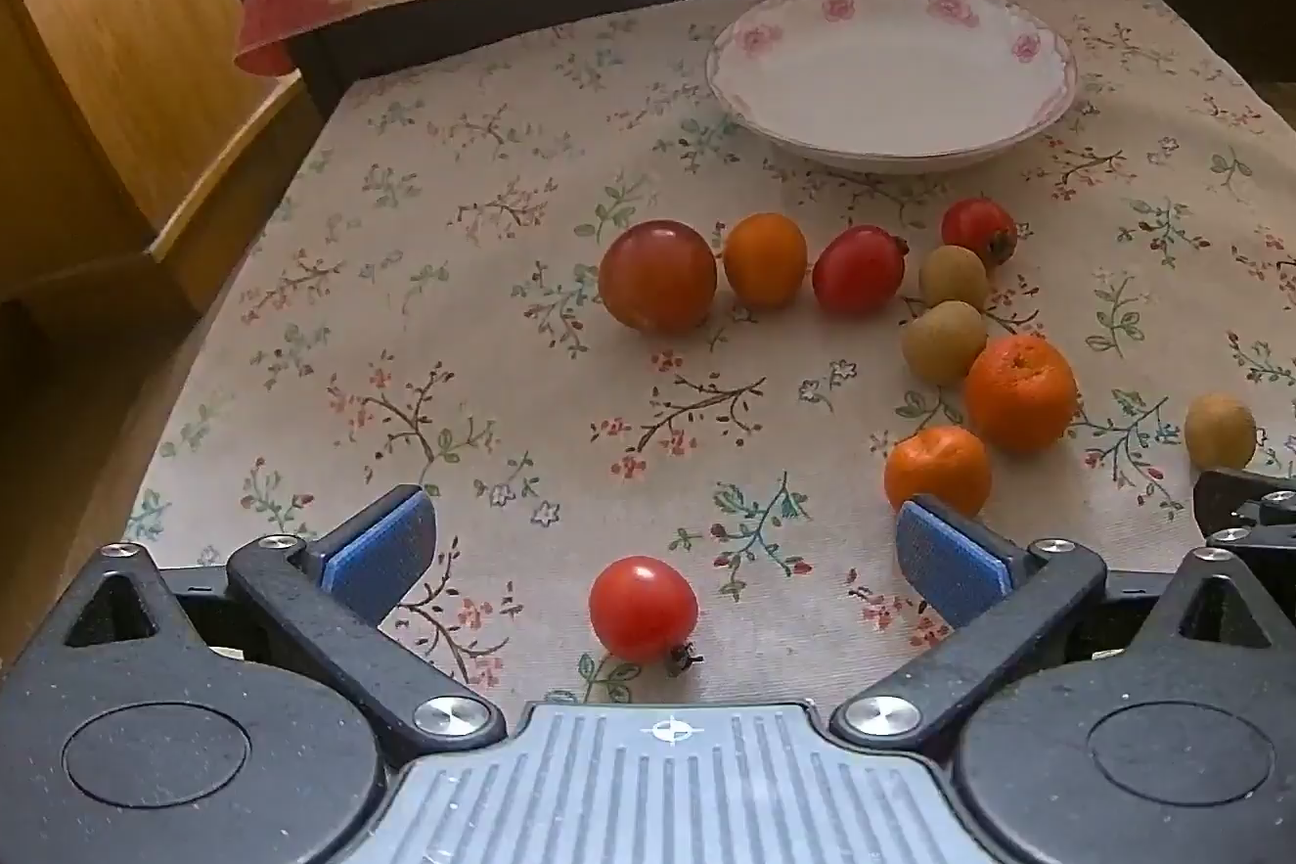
In this photo, the way the white plate @ x=890, y=74 must go, left or right, to reach the large red-orange fruit @ x=656, y=276 is left.
Considering only the image's vertical axis, the way the small red tomato @ x=643, y=606 lies from the large red-orange fruit @ x=656, y=276 is down.
The horizontal direction the white plate @ x=890, y=74 must move in the image to reach the small red tomato @ x=643, y=606 is left.
The way the white plate @ x=890, y=74 must go, vertically in the frame, to land at the small red tomato @ x=643, y=606 is down.
the white plate @ x=890, y=74 is the destination; in depth from the camera, the small red tomato @ x=643, y=606 goes farther
